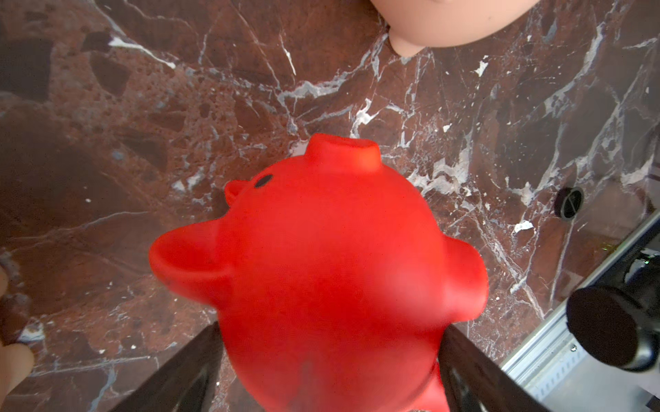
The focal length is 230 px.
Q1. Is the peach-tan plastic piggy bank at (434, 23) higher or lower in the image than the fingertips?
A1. Higher.

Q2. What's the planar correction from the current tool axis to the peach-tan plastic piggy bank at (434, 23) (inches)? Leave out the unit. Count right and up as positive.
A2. [1.9, 4.3]

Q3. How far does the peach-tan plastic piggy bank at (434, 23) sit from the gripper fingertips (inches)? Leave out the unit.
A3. 5.3

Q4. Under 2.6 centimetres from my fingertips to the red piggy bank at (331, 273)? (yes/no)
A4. No.

